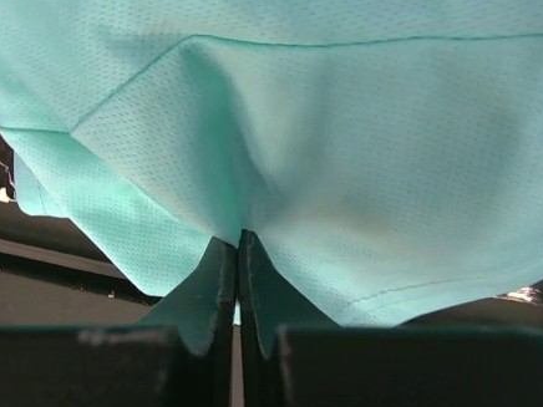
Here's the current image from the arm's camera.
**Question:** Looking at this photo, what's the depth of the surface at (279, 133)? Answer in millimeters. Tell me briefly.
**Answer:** The distance from the camera to the surface at (279, 133) is 134 millimeters.

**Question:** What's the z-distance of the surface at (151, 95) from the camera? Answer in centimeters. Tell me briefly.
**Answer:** In camera coordinates, the surface at (151, 95) has a depth of 12.0 centimeters.

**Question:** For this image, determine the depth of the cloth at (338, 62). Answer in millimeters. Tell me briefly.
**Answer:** The cloth at (338, 62) is at a depth of 124 millimeters.

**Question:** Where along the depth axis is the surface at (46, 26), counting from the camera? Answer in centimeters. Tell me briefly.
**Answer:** Seen from the camera, the surface at (46, 26) lies at a depth of 11.7 centimeters.

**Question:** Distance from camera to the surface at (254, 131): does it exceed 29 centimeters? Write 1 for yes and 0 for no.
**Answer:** 0

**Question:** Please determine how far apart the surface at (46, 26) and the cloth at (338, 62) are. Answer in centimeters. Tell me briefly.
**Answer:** Taking depth into account, the surface at (46, 26) and the cloth at (338, 62) are 7.4 centimeters apart.

